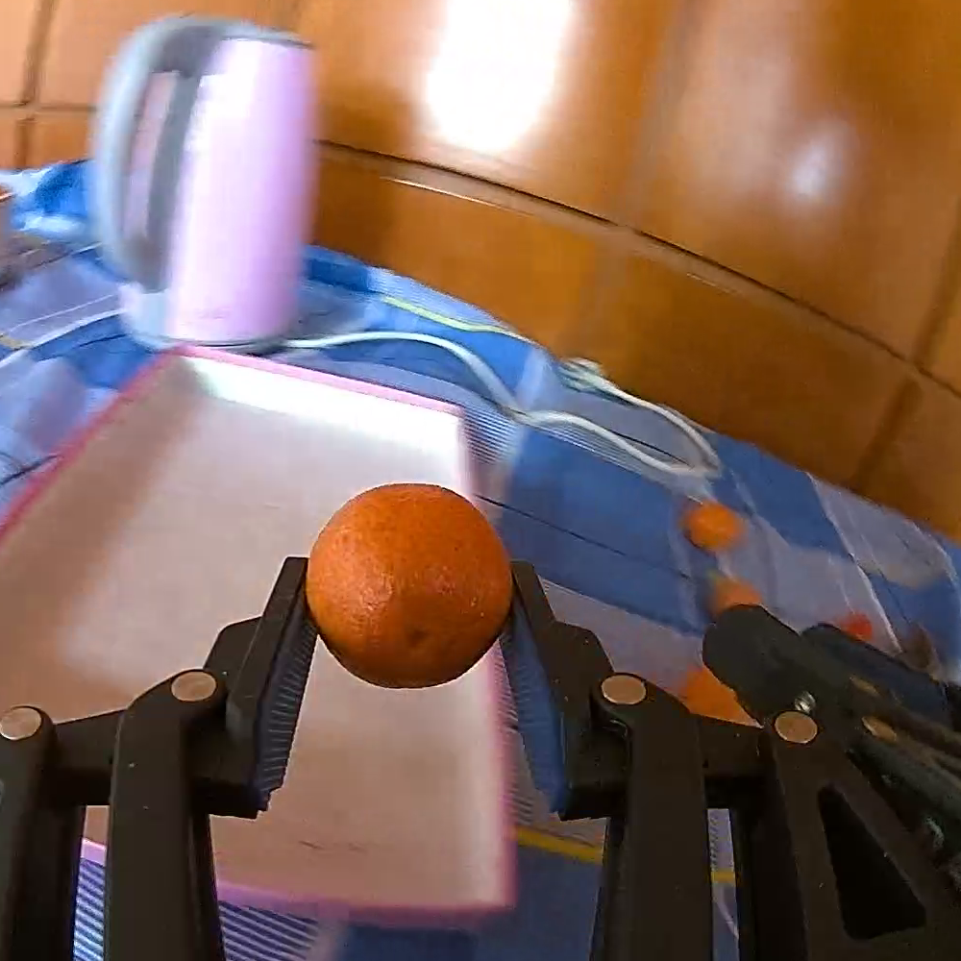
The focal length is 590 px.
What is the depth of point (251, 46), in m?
0.33
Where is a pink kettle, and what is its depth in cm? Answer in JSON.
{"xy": [205, 163], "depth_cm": 35.2}
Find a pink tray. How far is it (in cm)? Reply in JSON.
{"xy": [157, 536], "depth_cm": 24.8}
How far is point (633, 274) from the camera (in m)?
0.54
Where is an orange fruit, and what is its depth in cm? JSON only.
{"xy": [407, 588], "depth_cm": 9.5}
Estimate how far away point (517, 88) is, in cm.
49.3
